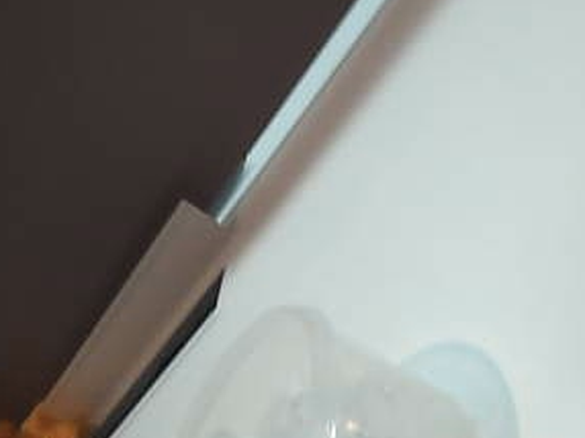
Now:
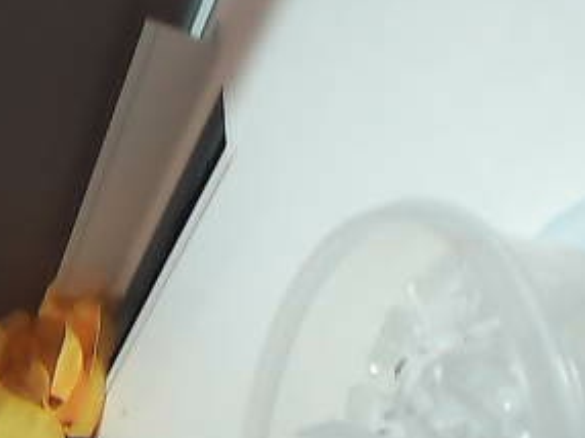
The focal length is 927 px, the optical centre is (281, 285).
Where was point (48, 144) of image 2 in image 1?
[75, 282]
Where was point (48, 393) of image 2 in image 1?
out of view
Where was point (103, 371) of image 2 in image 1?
out of view
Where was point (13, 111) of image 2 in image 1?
[56, 249]
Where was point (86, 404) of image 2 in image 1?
out of view
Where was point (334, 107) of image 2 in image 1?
[295, 288]
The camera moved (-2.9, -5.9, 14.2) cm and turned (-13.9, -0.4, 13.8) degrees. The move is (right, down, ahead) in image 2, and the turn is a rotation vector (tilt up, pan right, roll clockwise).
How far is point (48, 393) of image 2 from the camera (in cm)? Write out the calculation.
In image 1: out of view, so can't triangulate
Estimated depth ≈ 89.9 cm
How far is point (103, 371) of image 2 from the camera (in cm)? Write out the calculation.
In image 1: out of view, so can't triangulate
Estimated depth ≈ 86.0 cm
